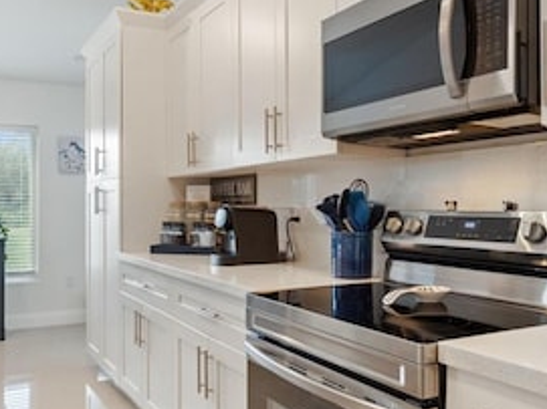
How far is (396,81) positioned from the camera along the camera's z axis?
1618mm

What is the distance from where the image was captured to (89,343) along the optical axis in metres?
3.97

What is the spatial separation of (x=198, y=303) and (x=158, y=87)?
1.65m

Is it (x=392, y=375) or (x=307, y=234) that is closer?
(x=392, y=375)

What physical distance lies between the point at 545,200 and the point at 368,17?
2.46 feet

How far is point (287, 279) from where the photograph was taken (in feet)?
6.96

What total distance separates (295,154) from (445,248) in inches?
26.6

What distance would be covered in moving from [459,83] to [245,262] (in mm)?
1467

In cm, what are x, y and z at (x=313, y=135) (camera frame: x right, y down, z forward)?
(14, -25, 205)

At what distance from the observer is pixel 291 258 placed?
2.71 m

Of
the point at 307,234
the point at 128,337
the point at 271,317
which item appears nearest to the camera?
the point at 271,317

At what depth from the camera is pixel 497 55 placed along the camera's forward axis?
1322mm

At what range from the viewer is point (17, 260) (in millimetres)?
5363

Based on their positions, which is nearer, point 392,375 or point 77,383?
point 392,375

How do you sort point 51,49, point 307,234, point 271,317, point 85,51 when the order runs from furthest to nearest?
point 51,49 > point 85,51 > point 307,234 > point 271,317

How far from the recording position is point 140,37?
333cm

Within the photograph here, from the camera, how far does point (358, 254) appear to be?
207 cm

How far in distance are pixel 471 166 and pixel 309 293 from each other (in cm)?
67

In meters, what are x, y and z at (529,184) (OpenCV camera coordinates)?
(0.74, -0.06, 1.65)

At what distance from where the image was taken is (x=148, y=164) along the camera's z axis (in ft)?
11.0

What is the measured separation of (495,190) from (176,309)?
4.70ft

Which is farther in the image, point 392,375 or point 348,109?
point 348,109

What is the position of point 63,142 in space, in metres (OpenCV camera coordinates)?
(-2.17, -0.64, 5.54)
